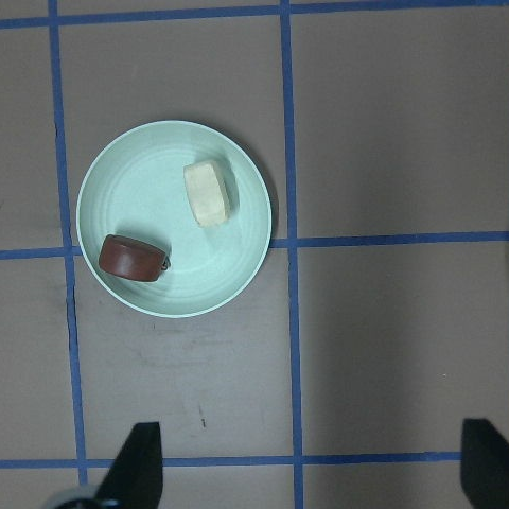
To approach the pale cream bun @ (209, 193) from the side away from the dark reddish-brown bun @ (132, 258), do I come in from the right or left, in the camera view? right
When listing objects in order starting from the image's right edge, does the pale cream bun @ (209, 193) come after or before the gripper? after
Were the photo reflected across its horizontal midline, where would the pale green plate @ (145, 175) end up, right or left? left
